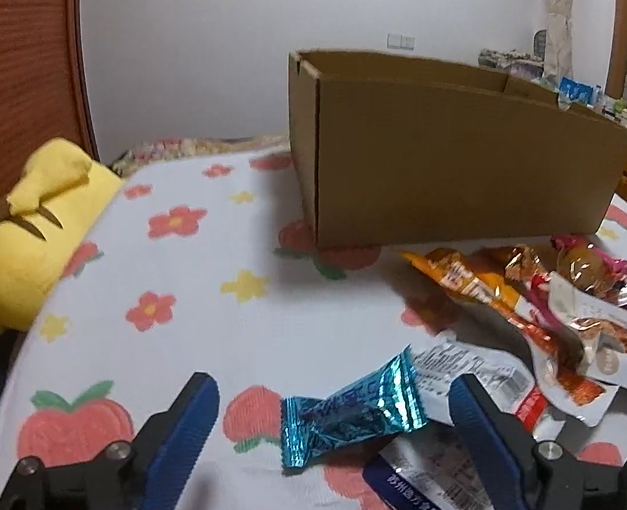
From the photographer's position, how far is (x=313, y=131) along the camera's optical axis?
0.21 metres

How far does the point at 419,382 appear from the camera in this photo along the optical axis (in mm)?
141

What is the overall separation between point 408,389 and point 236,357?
0.09m

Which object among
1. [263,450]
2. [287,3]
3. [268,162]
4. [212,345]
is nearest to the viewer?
[263,450]

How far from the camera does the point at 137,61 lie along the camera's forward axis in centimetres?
163.7

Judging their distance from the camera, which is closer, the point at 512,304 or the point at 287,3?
the point at 512,304

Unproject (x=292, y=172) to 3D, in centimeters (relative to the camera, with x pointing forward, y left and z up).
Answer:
(37.0, 2.3, 8.8)

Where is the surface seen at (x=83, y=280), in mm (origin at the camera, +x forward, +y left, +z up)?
(228, 177, -16)

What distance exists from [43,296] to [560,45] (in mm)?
2445

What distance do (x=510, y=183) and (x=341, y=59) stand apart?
0.828 ft

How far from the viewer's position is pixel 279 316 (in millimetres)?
202

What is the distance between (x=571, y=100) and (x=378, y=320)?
6.825 feet

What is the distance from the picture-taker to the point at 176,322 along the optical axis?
0.20 meters

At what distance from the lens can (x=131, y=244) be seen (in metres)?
0.27

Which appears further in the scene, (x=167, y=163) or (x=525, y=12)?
(x=525, y=12)

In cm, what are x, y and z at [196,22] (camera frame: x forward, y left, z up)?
(157.7, 66.6, 130.8)

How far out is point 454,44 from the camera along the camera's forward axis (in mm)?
1810

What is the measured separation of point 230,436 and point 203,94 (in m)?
2.08

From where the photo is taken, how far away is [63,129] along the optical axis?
2.694 ft

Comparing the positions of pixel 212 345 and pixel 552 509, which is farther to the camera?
pixel 212 345

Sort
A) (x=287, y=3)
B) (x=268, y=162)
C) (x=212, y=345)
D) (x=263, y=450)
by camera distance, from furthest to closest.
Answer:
(x=287, y=3), (x=268, y=162), (x=212, y=345), (x=263, y=450)

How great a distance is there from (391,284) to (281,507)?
15.1 cm

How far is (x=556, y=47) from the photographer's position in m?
1.42
